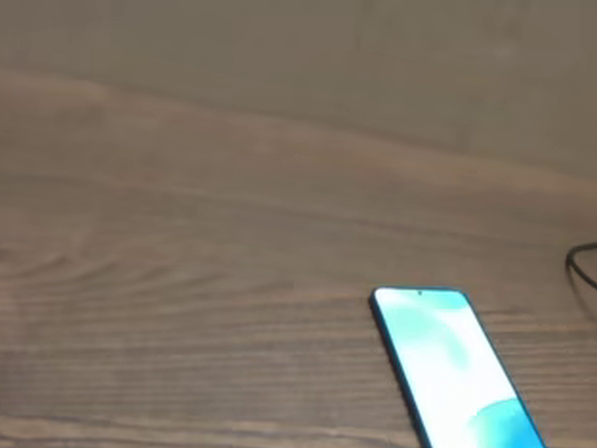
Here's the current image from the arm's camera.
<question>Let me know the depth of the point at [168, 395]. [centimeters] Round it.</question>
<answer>33 cm</answer>
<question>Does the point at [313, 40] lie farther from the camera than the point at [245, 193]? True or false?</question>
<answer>true</answer>
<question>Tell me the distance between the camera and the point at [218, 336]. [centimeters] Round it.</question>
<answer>37 cm</answer>
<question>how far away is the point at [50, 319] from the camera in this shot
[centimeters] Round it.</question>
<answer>36 cm</answer>
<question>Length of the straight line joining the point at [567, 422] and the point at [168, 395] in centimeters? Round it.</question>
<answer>25 cm</answer>
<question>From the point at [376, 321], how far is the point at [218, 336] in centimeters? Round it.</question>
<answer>11 cm</answer>
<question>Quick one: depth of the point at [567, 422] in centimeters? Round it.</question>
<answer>37 cm</answer>
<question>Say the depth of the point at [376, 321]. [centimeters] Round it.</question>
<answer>41 cm</answer>
